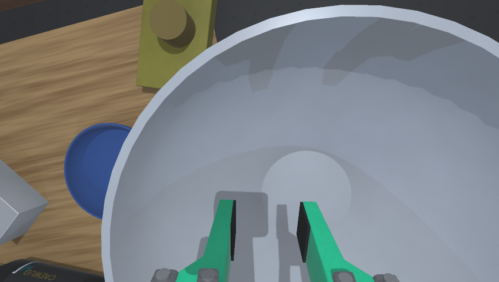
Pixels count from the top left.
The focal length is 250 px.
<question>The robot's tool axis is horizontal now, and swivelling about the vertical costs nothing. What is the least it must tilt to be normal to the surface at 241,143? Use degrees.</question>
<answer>45</answer>
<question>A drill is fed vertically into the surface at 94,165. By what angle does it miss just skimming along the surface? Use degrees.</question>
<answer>90</answer>
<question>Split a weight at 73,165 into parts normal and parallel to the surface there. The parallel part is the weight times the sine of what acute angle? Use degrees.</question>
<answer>75</answer>
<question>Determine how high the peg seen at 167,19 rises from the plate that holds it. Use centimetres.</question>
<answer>2.3</answer>
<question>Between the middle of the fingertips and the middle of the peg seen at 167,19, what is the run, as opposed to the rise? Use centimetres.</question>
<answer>15.2</answer>
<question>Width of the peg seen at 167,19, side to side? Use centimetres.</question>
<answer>3.1</answer>
